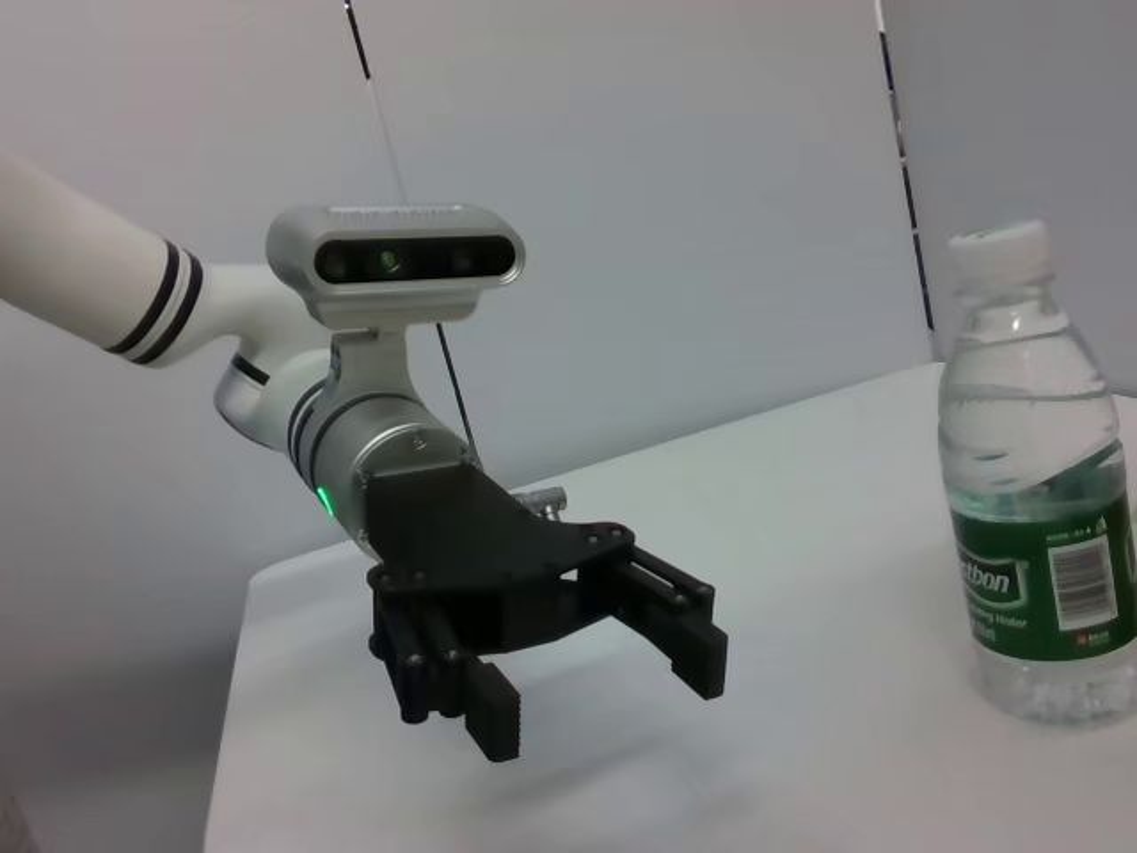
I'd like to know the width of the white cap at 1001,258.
Approximately 0.020 metres.
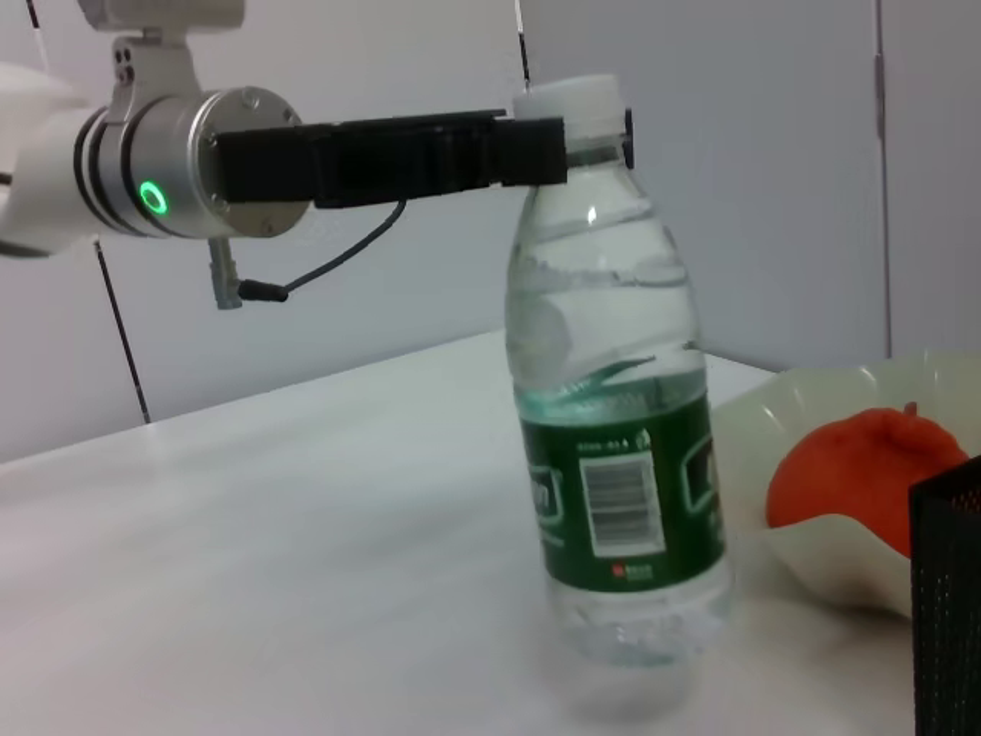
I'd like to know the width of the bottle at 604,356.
Approximately 0.061 metres.
